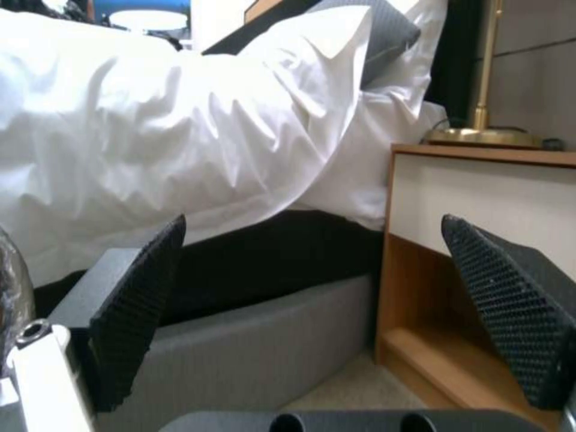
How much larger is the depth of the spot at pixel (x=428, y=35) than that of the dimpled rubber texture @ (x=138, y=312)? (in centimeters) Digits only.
65.1
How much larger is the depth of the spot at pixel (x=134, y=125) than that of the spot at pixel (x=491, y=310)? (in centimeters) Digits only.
27.5
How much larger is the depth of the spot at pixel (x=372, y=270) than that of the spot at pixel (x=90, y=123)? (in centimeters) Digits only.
42.1
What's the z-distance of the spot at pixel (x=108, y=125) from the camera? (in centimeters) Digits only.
35.5
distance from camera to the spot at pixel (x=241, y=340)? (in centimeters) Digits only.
51.4
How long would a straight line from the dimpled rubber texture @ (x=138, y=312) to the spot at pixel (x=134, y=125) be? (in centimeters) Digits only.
33.7
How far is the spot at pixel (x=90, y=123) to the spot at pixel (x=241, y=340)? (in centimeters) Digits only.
33.7
